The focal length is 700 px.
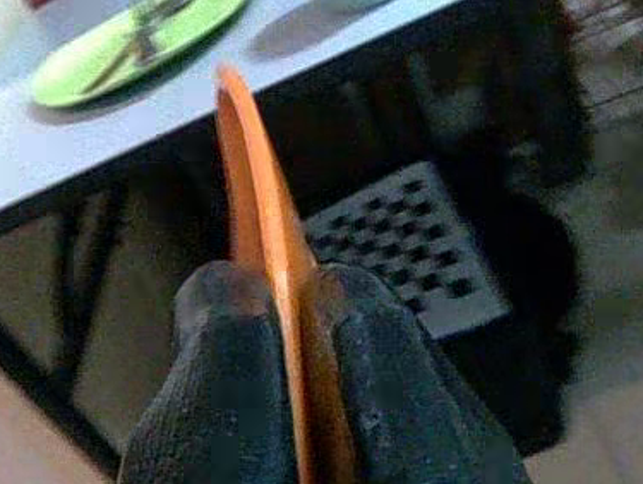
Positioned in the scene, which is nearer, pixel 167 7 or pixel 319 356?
pixel 319 356

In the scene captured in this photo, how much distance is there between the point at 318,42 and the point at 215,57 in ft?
0.33

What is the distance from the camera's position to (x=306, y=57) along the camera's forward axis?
1.339ft

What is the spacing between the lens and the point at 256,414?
0.07m

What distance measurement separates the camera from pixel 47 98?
0.57 m

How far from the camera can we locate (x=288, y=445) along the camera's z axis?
0.210 ft

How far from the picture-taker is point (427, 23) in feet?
1.27

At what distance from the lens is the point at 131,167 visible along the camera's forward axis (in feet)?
1.42

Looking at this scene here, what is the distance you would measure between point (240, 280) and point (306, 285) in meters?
0.01

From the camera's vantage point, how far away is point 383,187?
3.629 ft

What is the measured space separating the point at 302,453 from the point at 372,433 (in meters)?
0.02

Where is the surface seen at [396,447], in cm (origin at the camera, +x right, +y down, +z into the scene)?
(0.6, 1.8, 6.2)

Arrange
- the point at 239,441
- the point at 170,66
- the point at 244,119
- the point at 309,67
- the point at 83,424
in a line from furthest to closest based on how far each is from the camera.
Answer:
the point at 83,424
the point at 170,66
the point at 309,67
the point at 244,119
the point at 239,441

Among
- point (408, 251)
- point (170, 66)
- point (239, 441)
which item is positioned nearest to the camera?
point (239, 441)

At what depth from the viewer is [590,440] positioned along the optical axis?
952mm

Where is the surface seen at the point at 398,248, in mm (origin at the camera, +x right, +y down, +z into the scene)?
(105, 8, 990)

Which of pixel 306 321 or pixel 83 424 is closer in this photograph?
pixel 306 321

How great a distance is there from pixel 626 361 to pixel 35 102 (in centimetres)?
83.3

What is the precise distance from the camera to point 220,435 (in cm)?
6.2

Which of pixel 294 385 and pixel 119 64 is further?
pixel 119 64

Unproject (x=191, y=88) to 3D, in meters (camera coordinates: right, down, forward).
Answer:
(-0.088, -0.103, 0.458)

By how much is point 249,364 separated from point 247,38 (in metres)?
0.44

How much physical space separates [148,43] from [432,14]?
10.80 inches
